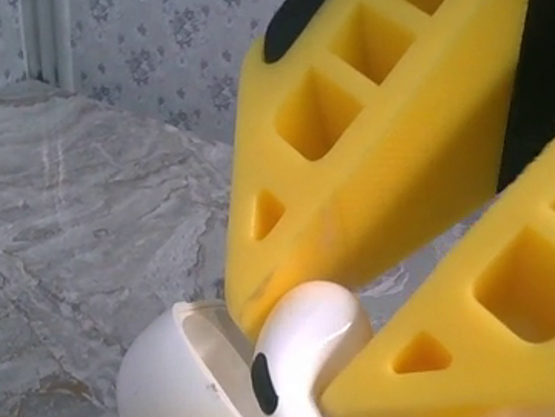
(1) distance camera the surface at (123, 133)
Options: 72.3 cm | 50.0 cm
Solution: 72.3 cm
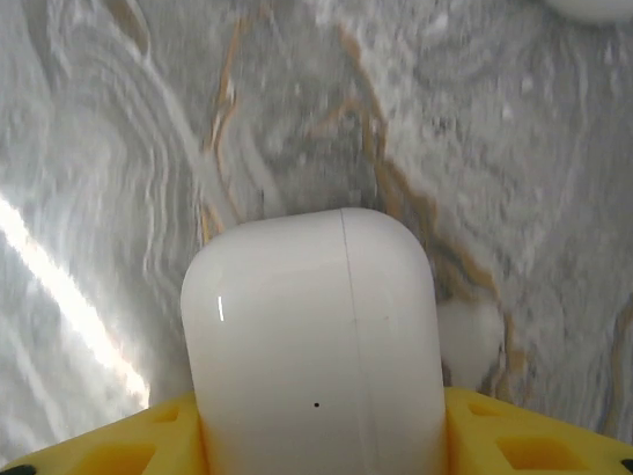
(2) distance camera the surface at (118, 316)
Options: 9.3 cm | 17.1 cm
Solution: 9.3 cm
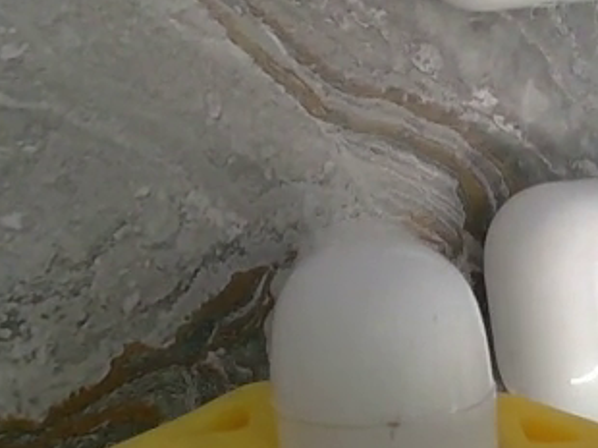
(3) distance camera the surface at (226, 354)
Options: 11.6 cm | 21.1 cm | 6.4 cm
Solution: 11.6 cm
